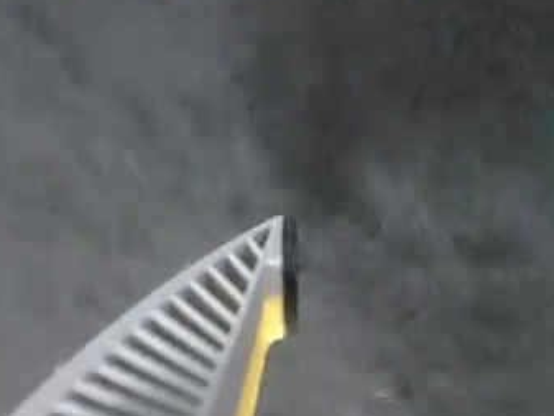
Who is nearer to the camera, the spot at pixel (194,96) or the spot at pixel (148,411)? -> Should be the spot at pixel (148,411).
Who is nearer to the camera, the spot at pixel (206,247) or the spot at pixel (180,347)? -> Should be the spot at pixel (180,347).
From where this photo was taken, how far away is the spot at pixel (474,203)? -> Looks like 118 mm.
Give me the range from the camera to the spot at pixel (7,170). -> The spot at pixel (7,170) sits about 134 mm away.
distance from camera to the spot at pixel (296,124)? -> 118 mm or so.
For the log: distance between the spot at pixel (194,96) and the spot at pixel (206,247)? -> It's about 27 mm.
